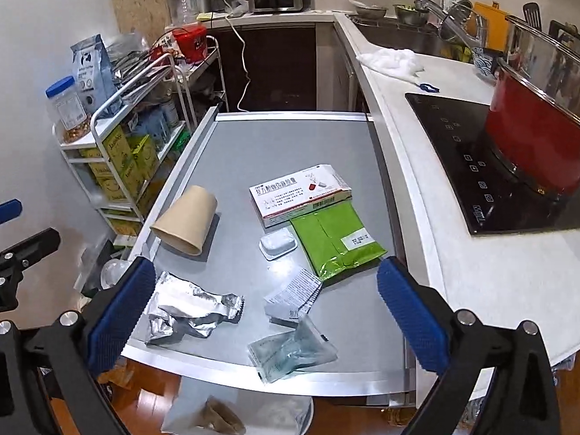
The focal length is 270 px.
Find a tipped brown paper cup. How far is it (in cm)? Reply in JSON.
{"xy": [186, 220], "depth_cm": 34.9}
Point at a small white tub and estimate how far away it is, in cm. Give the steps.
Pixel: (277, 244)
Opposite edges: (261, 252), (296, 234)
Apparent span = √((296 − 261)² + (252 − 234)²) = 39 px
True span ≈ 5.2 cm
Distance from the camera = focal length × true span ÷ apparent span = 270 × 5.2 ÷ 39 = 36.0 cm
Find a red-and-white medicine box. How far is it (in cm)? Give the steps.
Pixel: (301, 193)
Opposite edges: (256, 208), (342, 178)
Apparent span = √((342 − 256)² + (208 − 178)²) = 91 px
True span ≈ 14.1 cm
Distance from the camera = focal length × true span ÷ apparent span = 270 × 14.1 ÷ 91 = 41.8 cm
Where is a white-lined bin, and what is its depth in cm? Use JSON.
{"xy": [236, 414], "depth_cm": 47.2}
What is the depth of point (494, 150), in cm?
27.1
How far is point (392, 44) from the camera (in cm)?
104.4
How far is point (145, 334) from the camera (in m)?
0.280
